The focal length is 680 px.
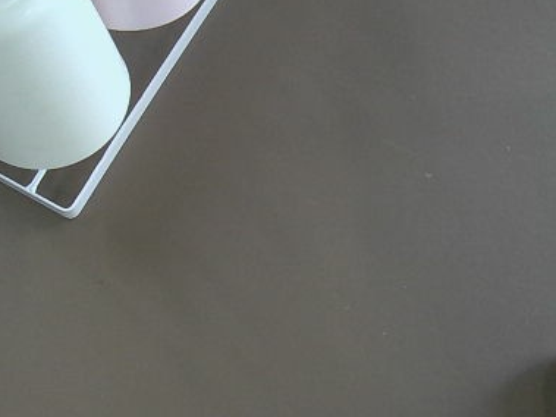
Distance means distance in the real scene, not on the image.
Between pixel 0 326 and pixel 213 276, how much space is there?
0.389ft

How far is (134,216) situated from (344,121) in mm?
136

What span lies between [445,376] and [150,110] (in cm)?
22.5

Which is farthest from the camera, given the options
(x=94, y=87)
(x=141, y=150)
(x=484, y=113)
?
(x=484, y=113)

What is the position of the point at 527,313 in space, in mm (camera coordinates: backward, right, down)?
(-390, 139, 59)

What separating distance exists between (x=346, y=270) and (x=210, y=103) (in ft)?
0.42

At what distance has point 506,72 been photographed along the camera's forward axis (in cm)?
43.3

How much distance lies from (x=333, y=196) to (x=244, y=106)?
0.247 ft

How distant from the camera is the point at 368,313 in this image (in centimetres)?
38.0

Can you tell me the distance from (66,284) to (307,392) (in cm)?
14.4

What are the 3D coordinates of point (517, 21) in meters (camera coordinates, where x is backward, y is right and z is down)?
(-0.444, 0.147, -0.115)

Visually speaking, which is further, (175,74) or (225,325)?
(175,74)

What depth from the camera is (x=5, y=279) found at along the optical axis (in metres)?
0.36

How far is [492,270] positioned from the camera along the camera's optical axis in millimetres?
395

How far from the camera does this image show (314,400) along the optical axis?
1.192 ft

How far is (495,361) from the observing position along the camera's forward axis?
38.0 centimetres

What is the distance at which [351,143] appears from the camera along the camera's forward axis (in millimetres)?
409

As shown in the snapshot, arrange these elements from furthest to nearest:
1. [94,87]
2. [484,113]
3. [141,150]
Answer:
1. [484,113]
2. [141,150]
3. [94,87]

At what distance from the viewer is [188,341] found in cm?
36.5

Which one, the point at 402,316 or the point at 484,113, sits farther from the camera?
the point at 484,113

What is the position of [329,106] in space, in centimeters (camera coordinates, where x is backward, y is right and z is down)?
(-41.4, 3.0, -6.0)

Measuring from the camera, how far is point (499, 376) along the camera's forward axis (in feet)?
1.24

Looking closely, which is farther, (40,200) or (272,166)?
(272,166)
